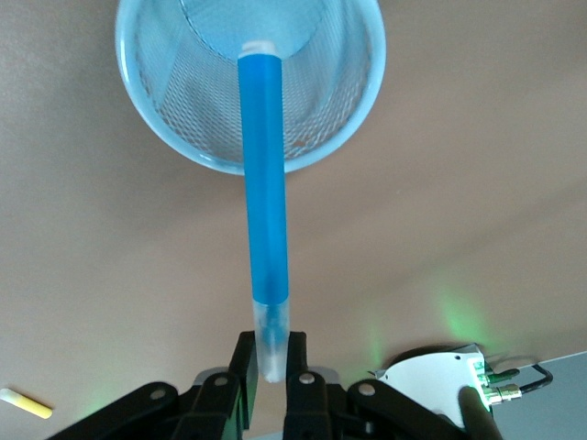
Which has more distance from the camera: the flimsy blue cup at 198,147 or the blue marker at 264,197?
the flimsy blue cup
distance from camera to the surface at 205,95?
17.3 cm
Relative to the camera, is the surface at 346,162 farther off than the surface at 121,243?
no
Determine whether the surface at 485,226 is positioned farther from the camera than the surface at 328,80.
yes
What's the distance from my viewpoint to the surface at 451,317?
49.4 cm
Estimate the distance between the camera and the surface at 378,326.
50.1 cm
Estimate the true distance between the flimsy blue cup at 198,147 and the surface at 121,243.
22.4 cm
